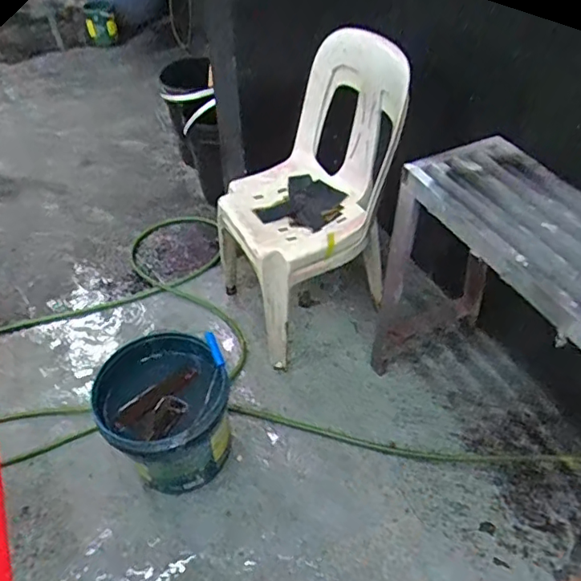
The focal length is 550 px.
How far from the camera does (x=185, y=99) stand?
7.580 feet

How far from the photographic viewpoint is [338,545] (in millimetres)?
1317

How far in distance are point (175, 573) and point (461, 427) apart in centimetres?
83.7

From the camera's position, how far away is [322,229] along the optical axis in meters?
1.518

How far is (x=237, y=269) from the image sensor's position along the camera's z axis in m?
1.854

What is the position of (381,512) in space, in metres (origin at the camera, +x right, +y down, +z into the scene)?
(0.226, 0.551, 1.365)

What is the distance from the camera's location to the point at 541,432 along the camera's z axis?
1.516 meters

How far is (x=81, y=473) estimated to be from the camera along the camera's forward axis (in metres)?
1.481

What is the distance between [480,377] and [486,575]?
0.555 metres

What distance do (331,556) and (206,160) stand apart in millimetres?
1595

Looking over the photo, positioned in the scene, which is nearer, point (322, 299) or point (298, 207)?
point (298, 207)

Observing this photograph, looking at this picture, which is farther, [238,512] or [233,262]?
[233,262]

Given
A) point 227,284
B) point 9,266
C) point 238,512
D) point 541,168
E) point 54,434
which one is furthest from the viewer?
point 9,266

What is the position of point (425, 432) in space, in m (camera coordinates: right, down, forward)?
(0.375, 0.396, 1.526)

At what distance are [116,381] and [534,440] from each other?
1115mm

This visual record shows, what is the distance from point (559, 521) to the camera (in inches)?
53.54

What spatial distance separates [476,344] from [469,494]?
477mm

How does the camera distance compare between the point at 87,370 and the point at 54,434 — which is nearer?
the point at 54,434

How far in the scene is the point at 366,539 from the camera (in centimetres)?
132.2

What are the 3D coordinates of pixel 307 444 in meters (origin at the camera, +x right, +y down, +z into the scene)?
(0.047, 0.416, 1.489)

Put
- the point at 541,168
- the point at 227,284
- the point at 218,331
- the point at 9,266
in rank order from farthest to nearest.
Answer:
the point at 9,266
the point at 227,284
the point at 218,331
the point at 541,168

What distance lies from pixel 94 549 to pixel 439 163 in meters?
1.245

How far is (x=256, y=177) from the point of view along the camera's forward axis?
170.8 centimetres
